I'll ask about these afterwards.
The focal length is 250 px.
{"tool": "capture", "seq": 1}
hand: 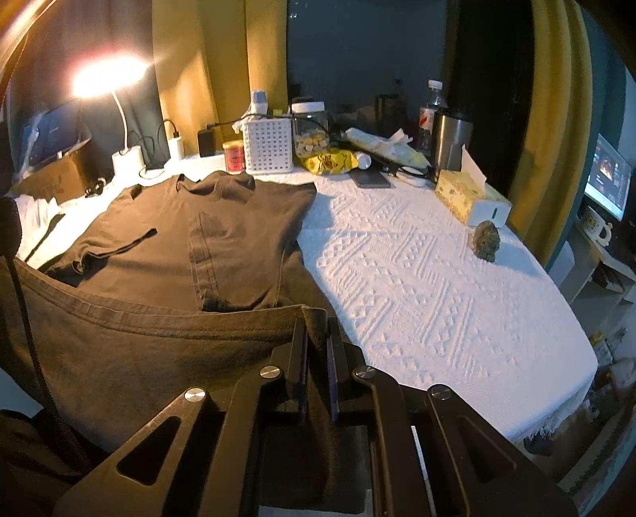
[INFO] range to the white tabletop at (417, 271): 26.0 cm
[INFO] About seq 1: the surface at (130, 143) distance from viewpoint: 47.1 cm
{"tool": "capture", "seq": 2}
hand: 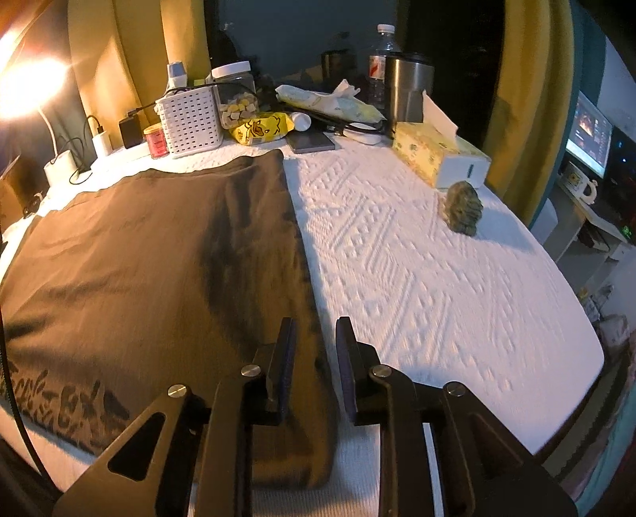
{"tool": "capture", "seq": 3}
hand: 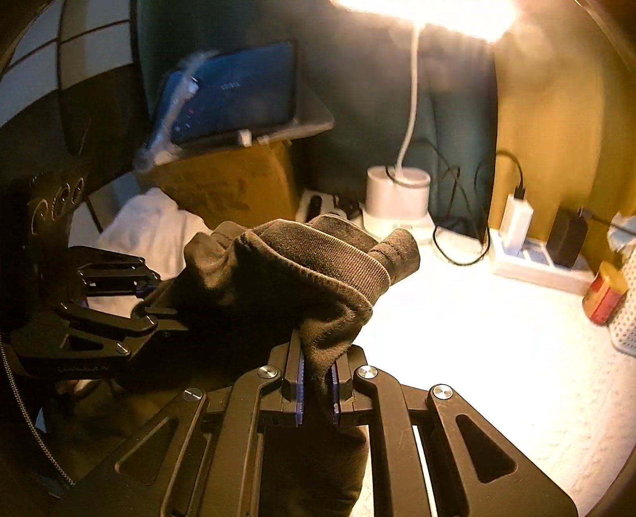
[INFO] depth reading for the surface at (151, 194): 29.8 cm
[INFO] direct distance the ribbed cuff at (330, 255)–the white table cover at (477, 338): 18.0 cm
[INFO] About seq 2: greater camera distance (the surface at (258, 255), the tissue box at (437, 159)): The tissue box at (437, 159)
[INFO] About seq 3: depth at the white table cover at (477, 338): 18.1 cm
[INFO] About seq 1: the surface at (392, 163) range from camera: 45.1 cm
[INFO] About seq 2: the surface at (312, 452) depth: 9.6 cm
